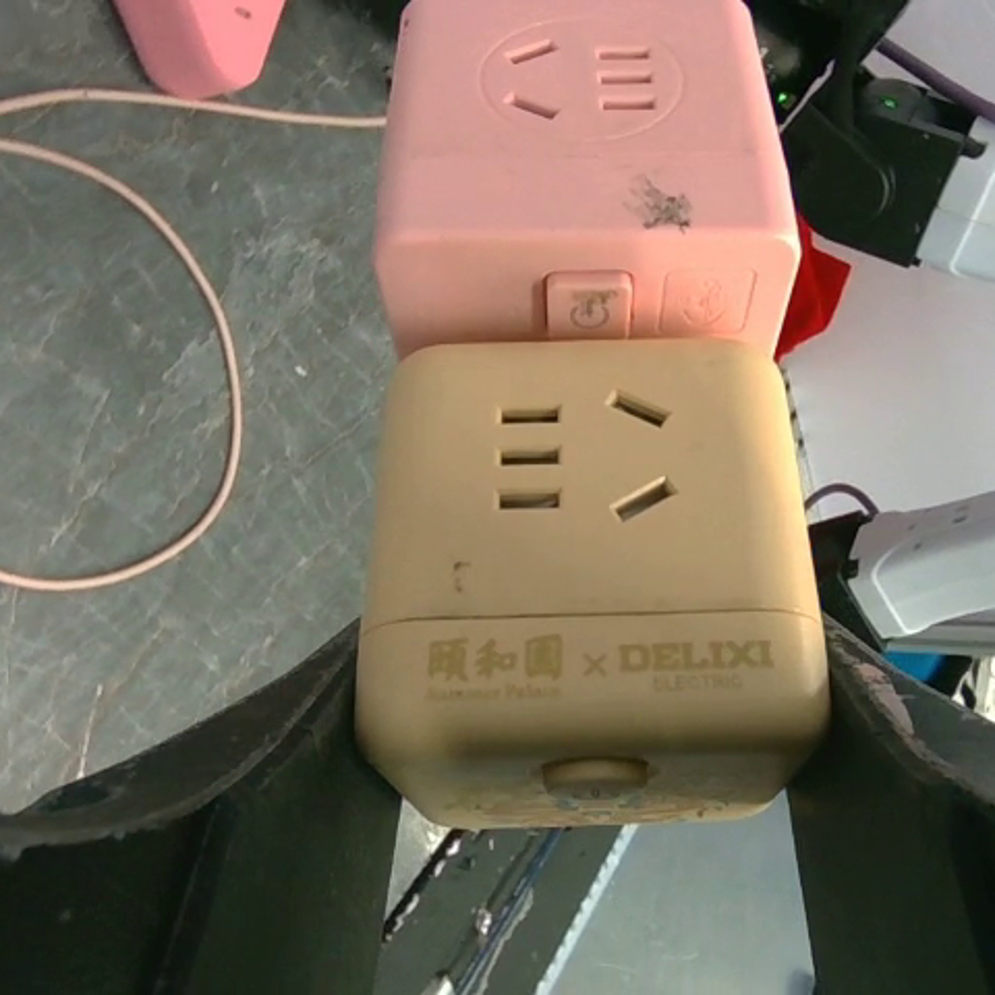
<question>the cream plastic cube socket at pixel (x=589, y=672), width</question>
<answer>5.3 cm</answer>
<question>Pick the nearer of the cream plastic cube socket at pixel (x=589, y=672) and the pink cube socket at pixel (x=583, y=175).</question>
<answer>The cream plastic cube socket</answer>
